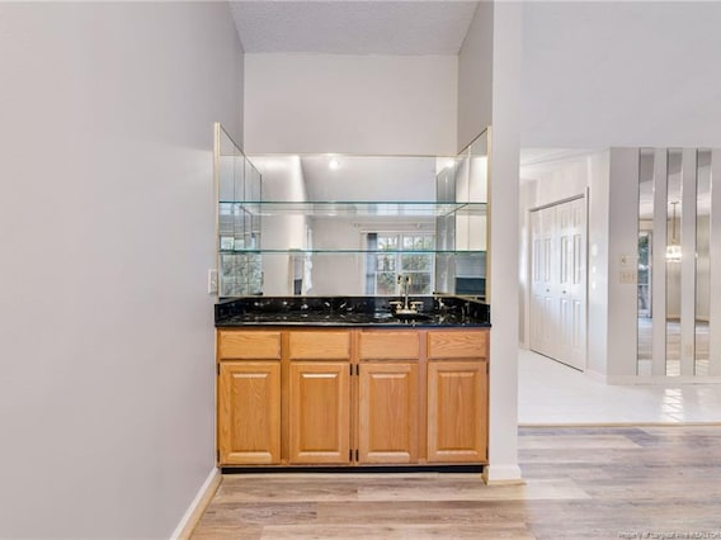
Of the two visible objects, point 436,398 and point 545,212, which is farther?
point 545,212

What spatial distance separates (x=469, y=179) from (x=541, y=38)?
1294 mm

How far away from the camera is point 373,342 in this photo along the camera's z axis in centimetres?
246

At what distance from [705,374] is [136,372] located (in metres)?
5.57

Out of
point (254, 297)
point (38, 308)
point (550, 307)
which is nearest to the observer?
point (38, 308)

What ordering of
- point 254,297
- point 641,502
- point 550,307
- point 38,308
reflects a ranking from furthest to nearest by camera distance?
point 550,307 → point 254,297 → point 641,502 → point 38,308

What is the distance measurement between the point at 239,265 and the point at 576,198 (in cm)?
418

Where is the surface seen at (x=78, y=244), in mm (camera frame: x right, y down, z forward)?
(-767, -71, 1138)

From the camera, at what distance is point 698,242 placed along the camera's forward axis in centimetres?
471

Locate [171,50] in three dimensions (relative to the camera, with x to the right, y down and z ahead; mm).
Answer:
(-796, -930, 1782)

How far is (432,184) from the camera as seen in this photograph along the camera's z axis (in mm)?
3150

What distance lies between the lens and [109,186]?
1.30 metres

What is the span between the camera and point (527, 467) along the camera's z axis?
2.64m

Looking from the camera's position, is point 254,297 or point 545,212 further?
point 545,212

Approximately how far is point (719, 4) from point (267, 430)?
13.0 ft

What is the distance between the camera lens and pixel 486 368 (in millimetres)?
2468

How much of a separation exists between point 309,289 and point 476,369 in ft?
4.27

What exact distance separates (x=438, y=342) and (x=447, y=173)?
4.24 feet

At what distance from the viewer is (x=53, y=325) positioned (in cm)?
105

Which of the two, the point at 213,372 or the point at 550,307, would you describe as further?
the point at 550,307

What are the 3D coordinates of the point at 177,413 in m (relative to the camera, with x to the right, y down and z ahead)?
(-0.81, 0.63, 1.86)

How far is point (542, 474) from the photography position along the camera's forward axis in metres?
2.55

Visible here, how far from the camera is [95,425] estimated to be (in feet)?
4.04
